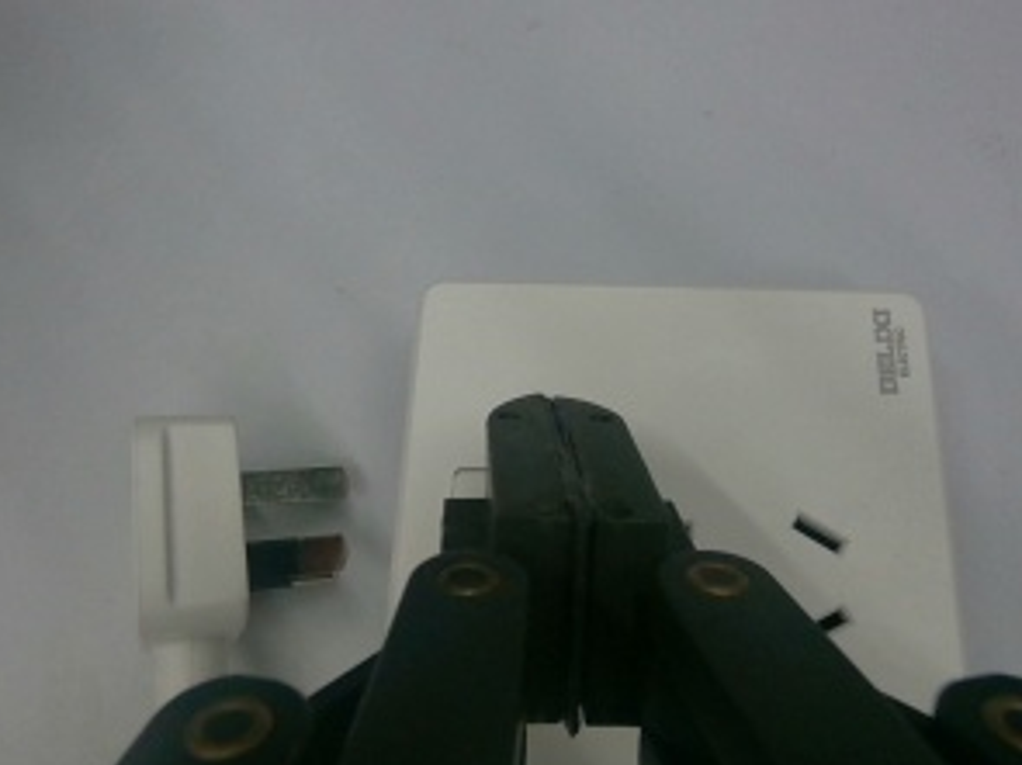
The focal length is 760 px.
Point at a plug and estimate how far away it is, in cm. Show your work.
Pixel: (202, 569)
Edges: (136, 560), (344, 560)
Size in pixels = 344 - 136 = 208 px
Real size: about 3.3 cm
Depth = focal length * real size / size in pixels = 760 * 3.3 / 208 = 12.1 cm
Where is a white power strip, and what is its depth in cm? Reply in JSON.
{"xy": [763, 385], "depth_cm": 12.1}
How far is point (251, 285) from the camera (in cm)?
16.2
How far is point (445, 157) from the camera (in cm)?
16.7
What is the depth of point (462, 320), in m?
0.13
